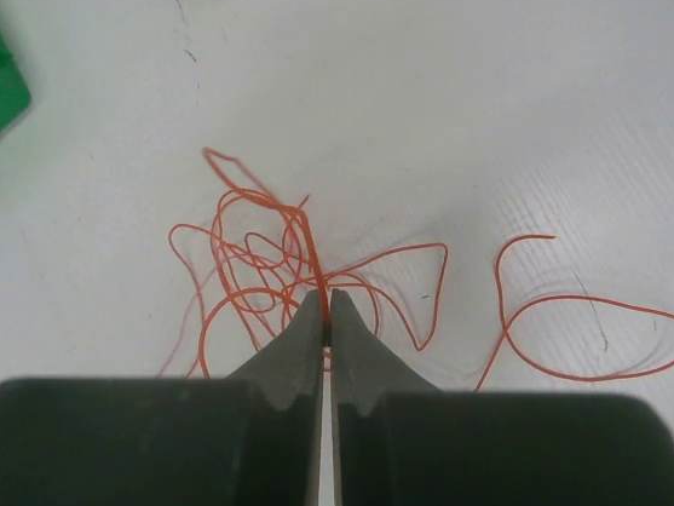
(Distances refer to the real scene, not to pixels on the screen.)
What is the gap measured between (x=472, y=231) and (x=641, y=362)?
0.127 m

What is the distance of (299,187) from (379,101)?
8.4 centimetres

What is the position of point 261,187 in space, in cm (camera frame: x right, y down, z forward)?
(-5.7, -5.1, 36.0)

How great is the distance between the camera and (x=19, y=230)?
0.427 metres

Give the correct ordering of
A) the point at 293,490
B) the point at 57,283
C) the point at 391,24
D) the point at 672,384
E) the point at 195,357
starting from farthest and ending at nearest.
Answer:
the point at 57,283, the point at 195,357, the point at 391,24, the point at 672,384, the point at 293,490

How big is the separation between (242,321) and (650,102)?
31.0 cm

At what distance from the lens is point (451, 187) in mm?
322

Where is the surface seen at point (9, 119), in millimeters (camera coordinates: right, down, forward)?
(-290, -118, 410)

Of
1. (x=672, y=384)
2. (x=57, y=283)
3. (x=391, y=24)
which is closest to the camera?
(x=672, y=384)

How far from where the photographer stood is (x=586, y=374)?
29.3 cm

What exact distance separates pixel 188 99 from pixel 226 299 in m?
0.164

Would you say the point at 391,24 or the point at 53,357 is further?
the point at 53,357

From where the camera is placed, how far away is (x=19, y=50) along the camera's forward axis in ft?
1.391

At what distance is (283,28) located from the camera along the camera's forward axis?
0.356 meters

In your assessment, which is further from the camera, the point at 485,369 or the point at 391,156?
the point at 391,156

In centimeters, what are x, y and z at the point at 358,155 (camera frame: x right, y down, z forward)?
(1.6, -7.1, 34.0)

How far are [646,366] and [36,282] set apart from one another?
47.9 cm

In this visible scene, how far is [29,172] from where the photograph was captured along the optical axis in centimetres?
42.4

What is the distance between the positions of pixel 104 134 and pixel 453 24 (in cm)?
29.6

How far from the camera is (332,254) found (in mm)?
342

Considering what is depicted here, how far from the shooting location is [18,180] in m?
0.428

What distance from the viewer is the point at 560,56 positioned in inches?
12.04

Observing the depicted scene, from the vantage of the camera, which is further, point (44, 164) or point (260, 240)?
point (44, 164)
